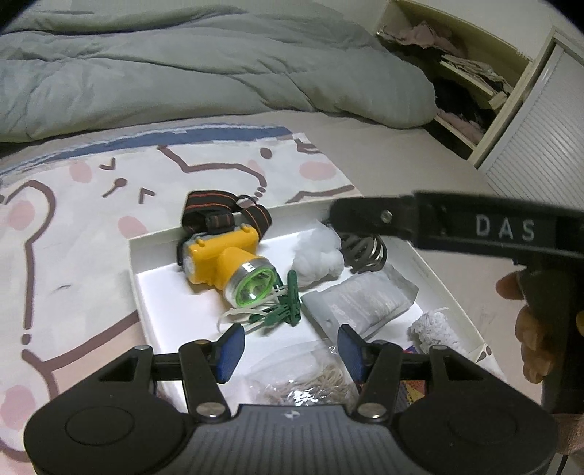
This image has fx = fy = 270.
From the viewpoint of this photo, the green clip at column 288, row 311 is 26cm away.
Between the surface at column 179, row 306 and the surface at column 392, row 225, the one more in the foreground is the surface at column 392, row 225.
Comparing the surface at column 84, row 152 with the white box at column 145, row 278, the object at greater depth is the surface at column 84, row 152.
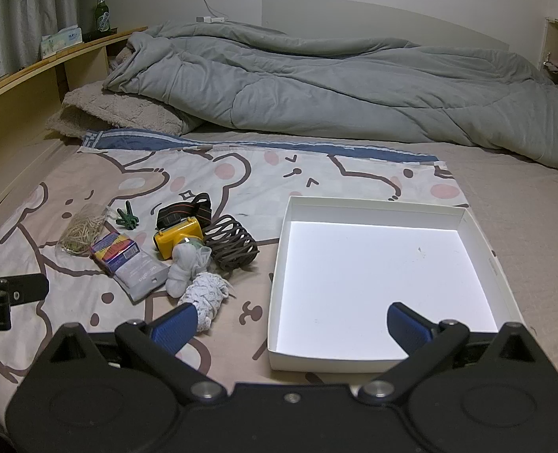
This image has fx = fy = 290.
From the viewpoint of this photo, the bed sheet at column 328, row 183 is 58cm away.
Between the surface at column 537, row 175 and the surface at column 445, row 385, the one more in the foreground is the surface at column 445, row 385.
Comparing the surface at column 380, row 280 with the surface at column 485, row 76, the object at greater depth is the surface at column 485, row 76.
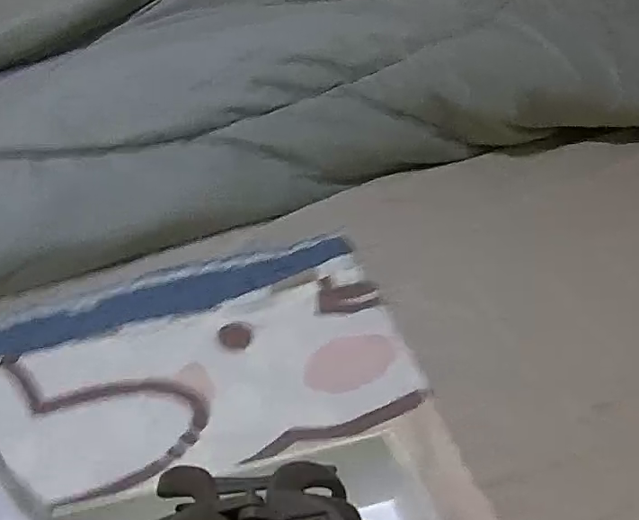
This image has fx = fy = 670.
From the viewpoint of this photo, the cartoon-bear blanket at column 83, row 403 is 44cm away.
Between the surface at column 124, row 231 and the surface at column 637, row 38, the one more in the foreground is the surface at column 124, row 231.
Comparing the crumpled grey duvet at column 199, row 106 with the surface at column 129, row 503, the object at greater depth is the crumpled grey duvet at column 199, row 106.
